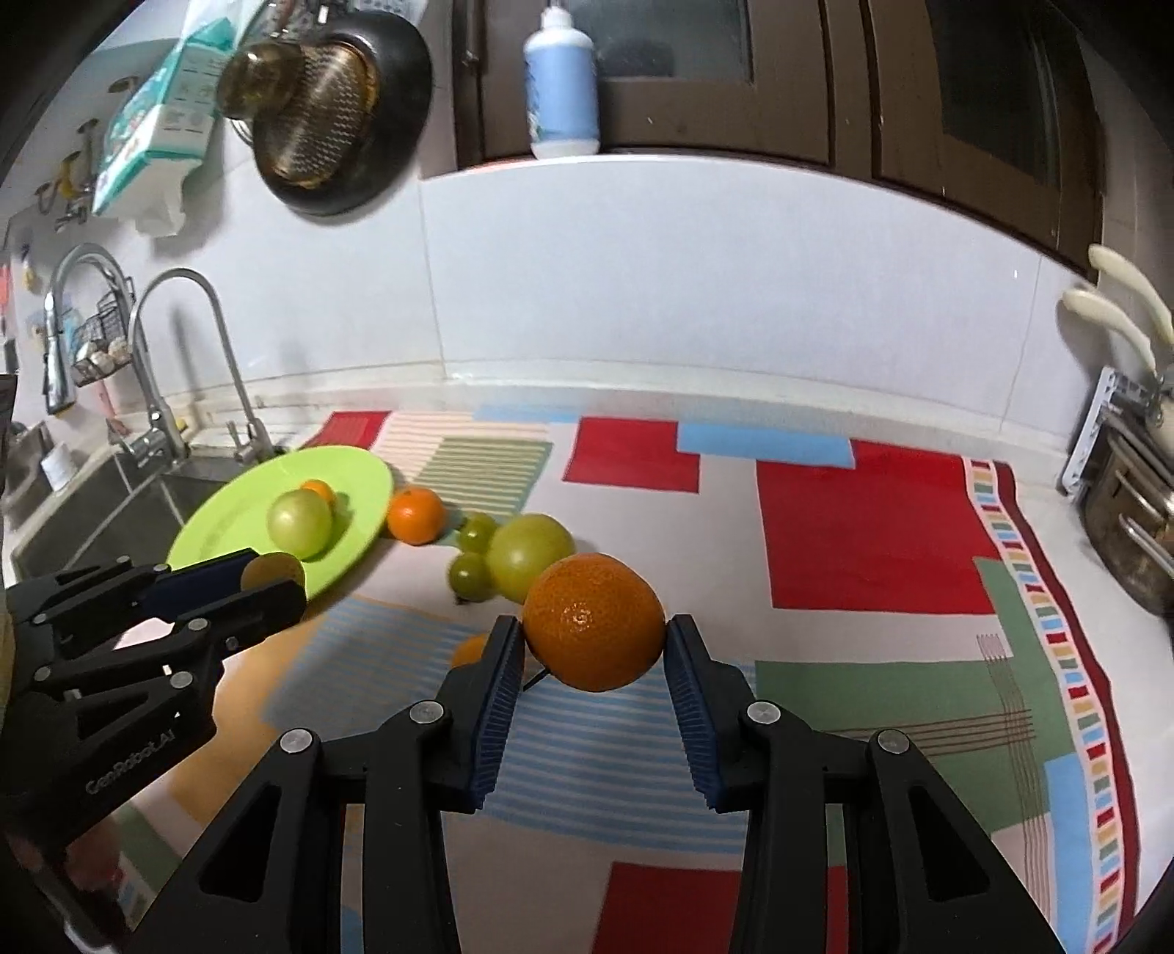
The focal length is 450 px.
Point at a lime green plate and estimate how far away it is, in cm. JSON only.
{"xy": [230, 525], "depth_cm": 30.8}
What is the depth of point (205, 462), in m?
0.46
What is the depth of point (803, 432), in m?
0.37
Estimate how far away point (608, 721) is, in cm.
19.4
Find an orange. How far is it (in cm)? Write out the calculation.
Location: (593, 621)
Endpoints: (543, 572), (643, 672)
Size in the image = sqrt((643 - 543)^2 + (672 - 572)^2) = 141 px
Physical size ≈ 3.8 cm
Distance from the camera = focal length * physical size / size in the image = 450 * 3.8 / 141 = 12.1 cm
